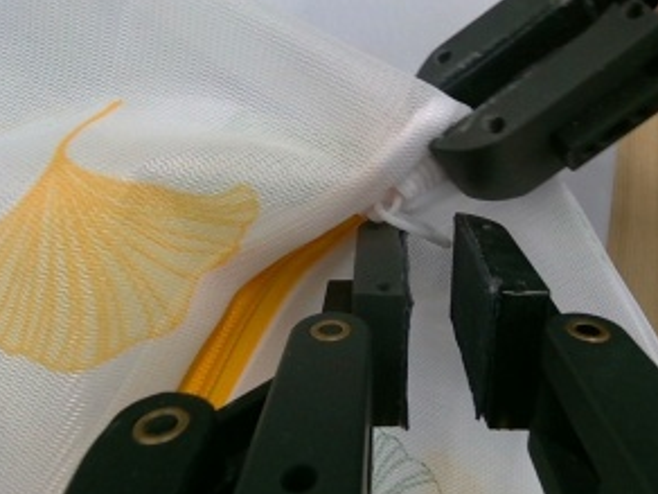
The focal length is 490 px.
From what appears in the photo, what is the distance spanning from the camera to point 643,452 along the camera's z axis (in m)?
0.045

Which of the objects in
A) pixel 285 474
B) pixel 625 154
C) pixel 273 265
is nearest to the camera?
pixel 285 474

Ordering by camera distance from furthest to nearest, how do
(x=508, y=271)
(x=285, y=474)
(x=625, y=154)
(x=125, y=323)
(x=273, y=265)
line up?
(x=625, y=154) → (x=273, y=265) → (x=125, y=323) → (x=508, y=271) → (x=285, y=474)

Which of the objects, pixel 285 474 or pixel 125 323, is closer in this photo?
pixel 285 474

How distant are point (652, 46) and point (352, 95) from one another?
6.8 centimetres

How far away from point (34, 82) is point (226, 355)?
0.267ft

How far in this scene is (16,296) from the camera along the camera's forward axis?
0.341 ft

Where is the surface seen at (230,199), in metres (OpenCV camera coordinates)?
(-0.020, -0.010, 0.107)

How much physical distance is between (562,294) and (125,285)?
0.440ft

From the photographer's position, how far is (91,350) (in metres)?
0.104

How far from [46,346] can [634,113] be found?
134 mm

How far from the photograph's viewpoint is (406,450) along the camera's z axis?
125 mm

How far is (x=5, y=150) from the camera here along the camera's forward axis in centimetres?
10.6

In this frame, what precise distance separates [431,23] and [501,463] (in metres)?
0.170

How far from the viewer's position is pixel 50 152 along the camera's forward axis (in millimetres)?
106

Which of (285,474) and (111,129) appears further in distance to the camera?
(111,129)

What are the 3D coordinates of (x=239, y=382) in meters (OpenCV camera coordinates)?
(-0.019, 0.029, 0.107)

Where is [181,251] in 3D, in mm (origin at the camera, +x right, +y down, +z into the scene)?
(-30, 1, 104)

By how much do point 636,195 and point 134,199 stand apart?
241 millimetres

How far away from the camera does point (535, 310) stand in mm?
71

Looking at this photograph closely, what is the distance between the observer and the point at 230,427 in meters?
0.065

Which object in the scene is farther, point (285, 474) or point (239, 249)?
point (239, 249)

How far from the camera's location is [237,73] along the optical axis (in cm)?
12.3
